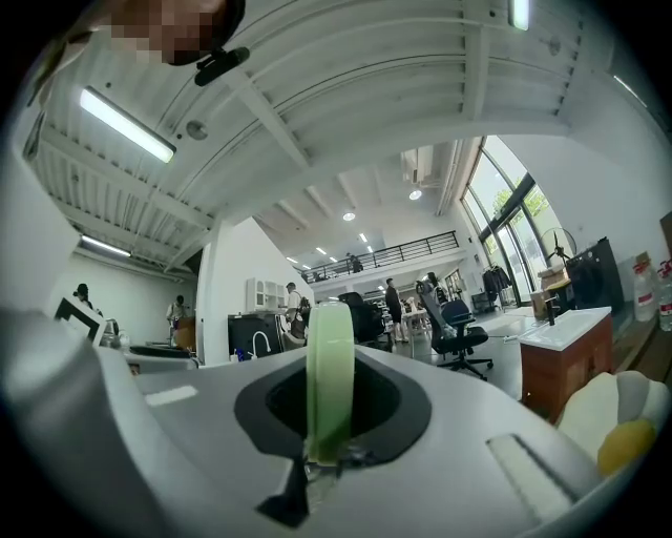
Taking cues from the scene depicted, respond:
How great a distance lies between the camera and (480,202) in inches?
151.24

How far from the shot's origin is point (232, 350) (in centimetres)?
155.7

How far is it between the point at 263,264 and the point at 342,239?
465.7 cm

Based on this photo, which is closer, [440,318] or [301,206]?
[440,318]

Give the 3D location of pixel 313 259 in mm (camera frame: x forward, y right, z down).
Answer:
(8290, -1314, -336)

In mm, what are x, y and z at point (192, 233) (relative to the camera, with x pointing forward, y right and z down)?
(2213, -2611, -566)

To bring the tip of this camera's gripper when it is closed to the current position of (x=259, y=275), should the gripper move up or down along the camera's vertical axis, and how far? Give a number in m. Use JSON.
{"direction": "down", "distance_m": 0.189}

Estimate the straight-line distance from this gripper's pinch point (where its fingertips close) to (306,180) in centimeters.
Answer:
177.6

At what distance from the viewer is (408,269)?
6.06 metres

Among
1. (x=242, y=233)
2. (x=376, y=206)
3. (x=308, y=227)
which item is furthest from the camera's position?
(x=308, y=227)

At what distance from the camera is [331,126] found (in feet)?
4.02

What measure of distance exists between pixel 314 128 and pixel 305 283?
4.64 m

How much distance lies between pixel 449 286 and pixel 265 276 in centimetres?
695.4

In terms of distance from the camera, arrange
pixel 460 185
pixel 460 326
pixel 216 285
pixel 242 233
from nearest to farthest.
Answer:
pixel 460 326 → pixel 216 285 → pixel 242 233 → pixel 460 185

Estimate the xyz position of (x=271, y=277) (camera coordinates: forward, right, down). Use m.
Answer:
(3.762, -1.669, 0.315)

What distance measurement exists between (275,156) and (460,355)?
2865 millimetres

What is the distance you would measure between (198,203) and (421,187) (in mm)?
6487

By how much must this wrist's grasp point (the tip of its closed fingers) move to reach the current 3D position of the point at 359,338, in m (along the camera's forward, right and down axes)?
(1.508, 0.240, 0.747)

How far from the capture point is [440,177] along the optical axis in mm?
4664

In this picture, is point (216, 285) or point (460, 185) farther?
point (460, 185)

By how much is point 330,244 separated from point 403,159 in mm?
4871

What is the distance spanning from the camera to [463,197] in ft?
15.45

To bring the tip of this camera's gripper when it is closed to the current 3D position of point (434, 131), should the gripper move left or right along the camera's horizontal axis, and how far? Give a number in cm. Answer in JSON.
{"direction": "right", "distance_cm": 90.4}

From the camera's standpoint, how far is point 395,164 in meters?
4.92

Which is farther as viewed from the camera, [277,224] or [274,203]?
[277,224]

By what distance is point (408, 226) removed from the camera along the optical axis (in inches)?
256.47

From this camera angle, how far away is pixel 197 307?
1960 millimetres
